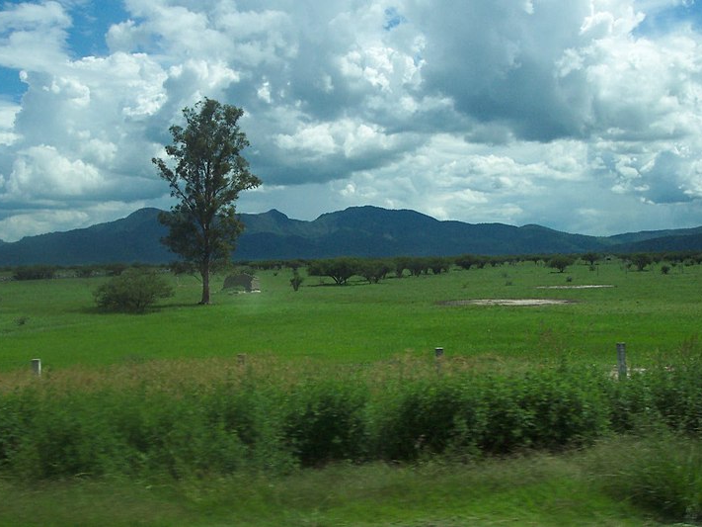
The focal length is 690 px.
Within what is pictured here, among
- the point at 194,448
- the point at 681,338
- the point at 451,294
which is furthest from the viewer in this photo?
the point at 451,294

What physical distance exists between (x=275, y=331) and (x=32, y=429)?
2653cm

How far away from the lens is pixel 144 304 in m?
57.1

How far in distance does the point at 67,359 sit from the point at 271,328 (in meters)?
13.4

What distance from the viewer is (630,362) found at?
1804 cm

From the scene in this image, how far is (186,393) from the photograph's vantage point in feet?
37.6

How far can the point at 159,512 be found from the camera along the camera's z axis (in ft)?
24.1

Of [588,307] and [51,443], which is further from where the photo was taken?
[588,307]

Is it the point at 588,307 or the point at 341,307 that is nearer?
the point at 588,307

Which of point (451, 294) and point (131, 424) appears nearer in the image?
point (131, 424)

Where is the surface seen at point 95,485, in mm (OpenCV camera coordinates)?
(-3083, 2679, 8373)

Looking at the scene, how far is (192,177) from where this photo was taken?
6202 cm

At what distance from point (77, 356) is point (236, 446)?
19896 millimetres

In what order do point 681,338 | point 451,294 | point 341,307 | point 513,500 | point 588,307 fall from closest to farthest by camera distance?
1. point 513,500
2. point 681,338
3. point 588,307
4. point 341,307
5. point 451,294

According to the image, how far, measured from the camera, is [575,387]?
36.1 ft

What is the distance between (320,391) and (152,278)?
50.6 meters

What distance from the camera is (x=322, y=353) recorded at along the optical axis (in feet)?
86.9

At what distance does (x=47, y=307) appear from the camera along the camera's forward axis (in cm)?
5976

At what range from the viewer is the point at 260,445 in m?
9.52

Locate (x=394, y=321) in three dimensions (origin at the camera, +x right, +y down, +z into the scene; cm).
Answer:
(251, 336, 4010)

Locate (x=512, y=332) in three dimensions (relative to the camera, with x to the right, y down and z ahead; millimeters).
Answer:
(7516, 3210, 32255)

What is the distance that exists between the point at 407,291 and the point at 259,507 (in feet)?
226

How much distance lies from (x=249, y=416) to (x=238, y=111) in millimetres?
56364
